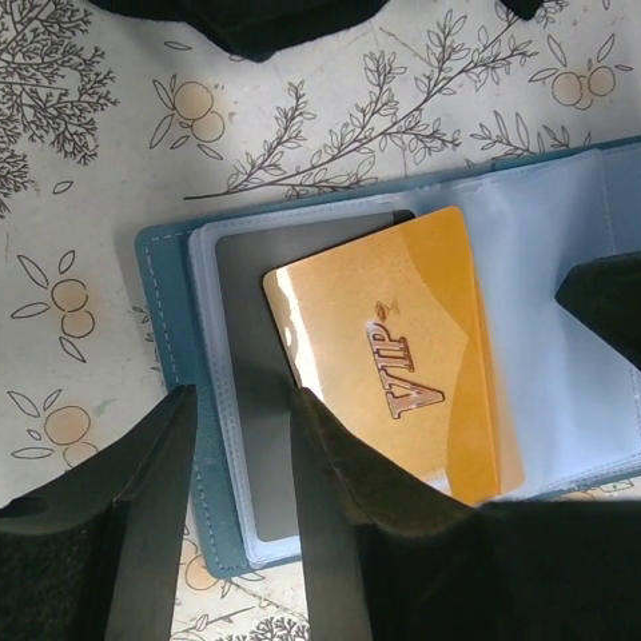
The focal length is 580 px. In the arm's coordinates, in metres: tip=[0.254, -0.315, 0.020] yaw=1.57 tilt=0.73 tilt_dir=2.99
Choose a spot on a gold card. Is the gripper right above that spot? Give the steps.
Gold card: at (377, 301)
Where the gripper would land: (243, 397)
Gap right in the image ~ 0.035 m
Gap up in the image ~ 0.025 m
Image right, in the arm's axes = (cos(yaw), sin(yaw)) = (cos(1.57), sin(1.57)) = (0.001, 1.000)
Image up, in the arm's axes = (-sin(yaw), cos(yaw)) = (-1.000, 0.001)
Move = gap right * image right + gap up * image up = 0.035 * (0.001, 1.000) + 0.025 * (-1.000, 0.001) = (-0.025, 0.035) m
Target = tip + move = (0.254, -0.315) + (-0.025, 0.035) = (0.229, -0.280) m
Length of the move = sqrt((-0.025)**2 + 0.035**2) = 0.043 m
Lined up (within 0.02 m)? 0.043 >= 0.02, so no
